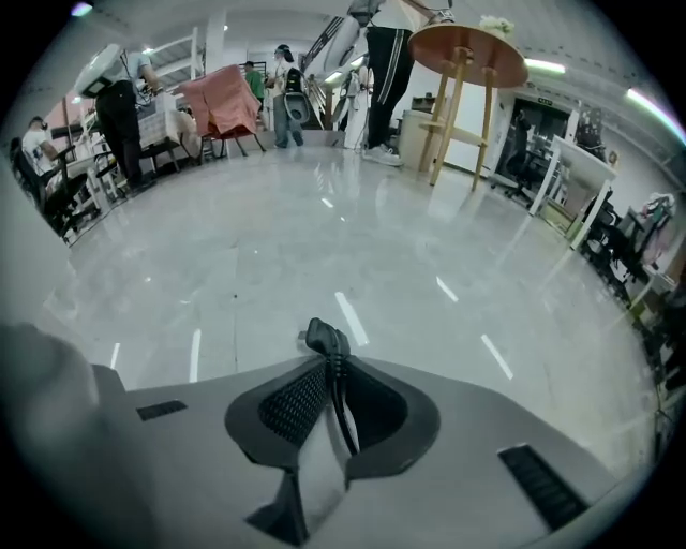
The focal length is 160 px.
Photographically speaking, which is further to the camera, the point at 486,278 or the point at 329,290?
the point at 486,278

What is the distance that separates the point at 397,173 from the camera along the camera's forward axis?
727mm

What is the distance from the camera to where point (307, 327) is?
134mm

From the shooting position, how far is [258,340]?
122 millimetres

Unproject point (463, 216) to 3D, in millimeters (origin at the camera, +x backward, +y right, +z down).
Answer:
(-379, 351, -166)

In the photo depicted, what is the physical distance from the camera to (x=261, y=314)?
0.138 meters

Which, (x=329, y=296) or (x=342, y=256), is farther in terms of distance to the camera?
(x=342, y=256)

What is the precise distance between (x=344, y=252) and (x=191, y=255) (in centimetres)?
22.4

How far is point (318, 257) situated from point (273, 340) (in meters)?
0.111

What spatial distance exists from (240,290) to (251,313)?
35 millimetres

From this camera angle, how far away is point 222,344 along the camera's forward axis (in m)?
0.114

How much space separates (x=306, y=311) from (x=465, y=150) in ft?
13.736

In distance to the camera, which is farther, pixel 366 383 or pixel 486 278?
pixel 486 278

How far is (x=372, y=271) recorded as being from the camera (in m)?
0.188

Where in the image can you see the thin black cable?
(338, 394)

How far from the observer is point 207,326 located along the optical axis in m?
0.122

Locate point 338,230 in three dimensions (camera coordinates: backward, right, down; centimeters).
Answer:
(-25.1, -0.3, -7.0)

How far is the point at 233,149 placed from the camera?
4.900ft
